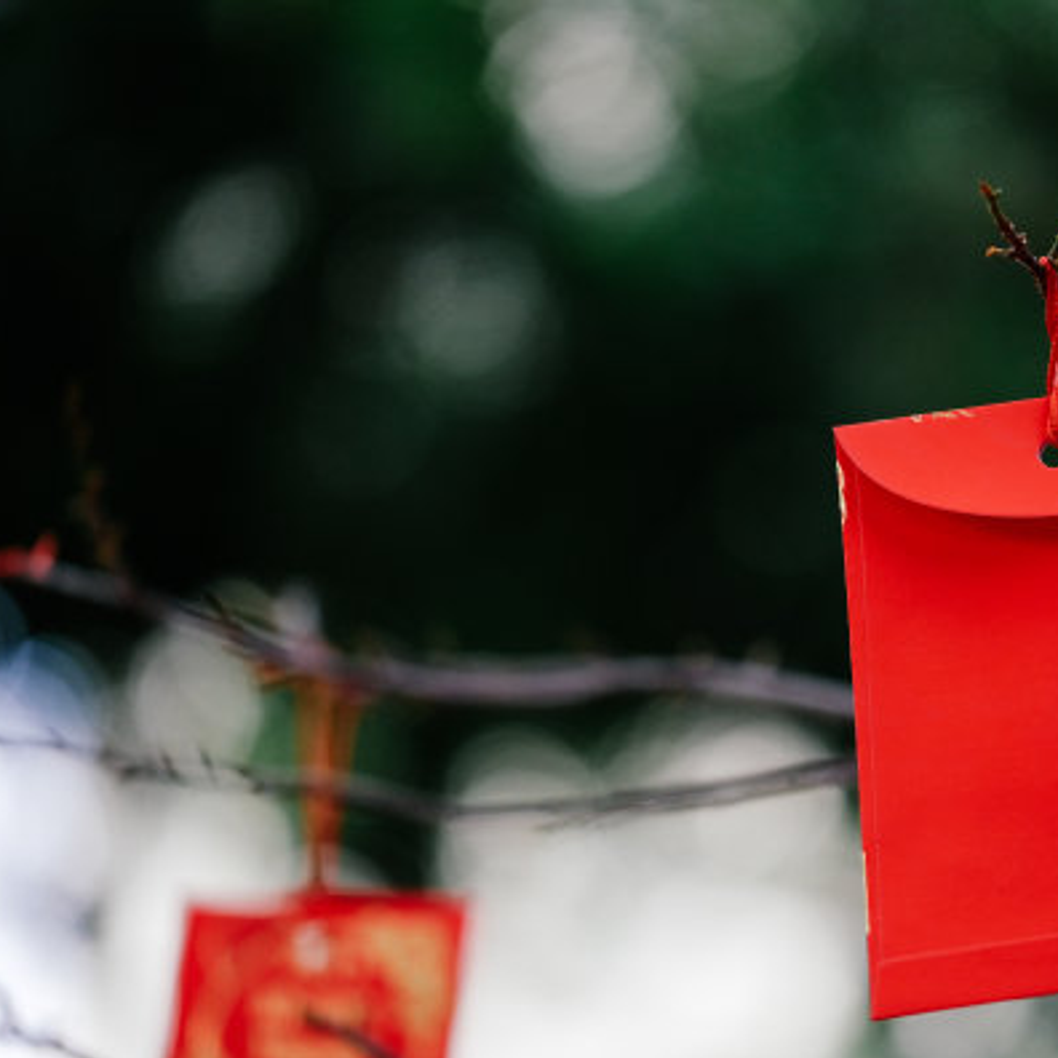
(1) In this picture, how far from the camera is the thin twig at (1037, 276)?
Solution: 42.0 cm
